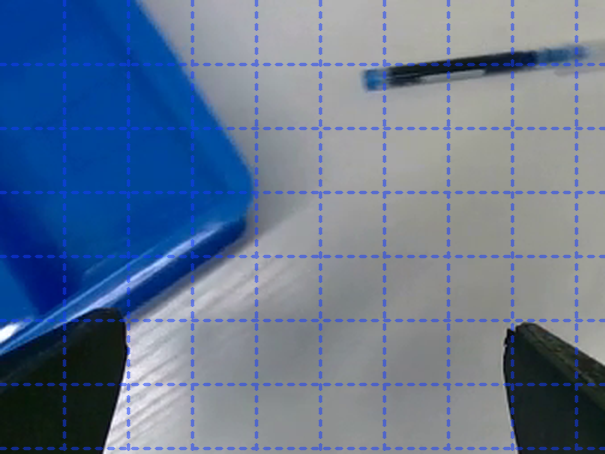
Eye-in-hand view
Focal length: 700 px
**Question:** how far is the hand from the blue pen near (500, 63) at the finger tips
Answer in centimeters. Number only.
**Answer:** 23.7

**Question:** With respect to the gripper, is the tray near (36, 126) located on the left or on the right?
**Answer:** left

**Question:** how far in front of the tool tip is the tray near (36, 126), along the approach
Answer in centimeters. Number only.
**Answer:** 16.1

